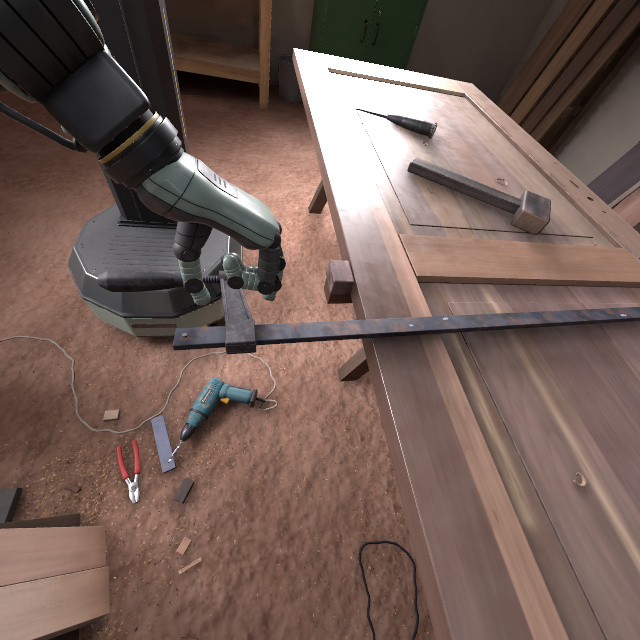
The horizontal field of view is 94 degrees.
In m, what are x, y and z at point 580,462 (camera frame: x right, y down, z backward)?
(0.333, 0.182, -0.377)

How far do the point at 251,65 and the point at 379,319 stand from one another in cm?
273.3

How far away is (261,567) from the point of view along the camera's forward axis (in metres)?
0.789

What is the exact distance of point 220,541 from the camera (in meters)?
0.804

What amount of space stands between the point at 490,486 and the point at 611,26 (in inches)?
119.72

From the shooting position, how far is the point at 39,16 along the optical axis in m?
0.163

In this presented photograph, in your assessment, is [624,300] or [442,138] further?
[442,138]

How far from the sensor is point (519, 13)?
2.581 meters

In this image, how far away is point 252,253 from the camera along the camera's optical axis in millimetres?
1453

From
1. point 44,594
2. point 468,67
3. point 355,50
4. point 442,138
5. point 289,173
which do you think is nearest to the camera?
point 44,594

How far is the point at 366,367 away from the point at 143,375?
2.560 feet

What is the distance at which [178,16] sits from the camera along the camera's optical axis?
232.4cm

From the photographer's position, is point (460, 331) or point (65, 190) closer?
point (460, 331)

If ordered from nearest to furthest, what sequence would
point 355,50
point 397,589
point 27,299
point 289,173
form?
point 397,589, point 27,299, point 289,173, point 355,50

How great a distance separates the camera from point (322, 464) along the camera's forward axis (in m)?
0.961

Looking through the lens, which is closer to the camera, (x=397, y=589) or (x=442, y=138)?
(x=397, y=589)

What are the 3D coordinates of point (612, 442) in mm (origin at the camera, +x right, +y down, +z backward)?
(399, 167, -402)

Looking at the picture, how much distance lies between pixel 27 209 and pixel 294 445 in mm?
1607

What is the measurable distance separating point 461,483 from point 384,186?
2.019 ft

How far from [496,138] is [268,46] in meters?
1.983

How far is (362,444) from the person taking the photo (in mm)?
1020

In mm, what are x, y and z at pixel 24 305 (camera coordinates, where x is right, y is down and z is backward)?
(-1091, -54, -1089)

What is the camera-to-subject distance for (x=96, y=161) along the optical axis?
1.644 meters
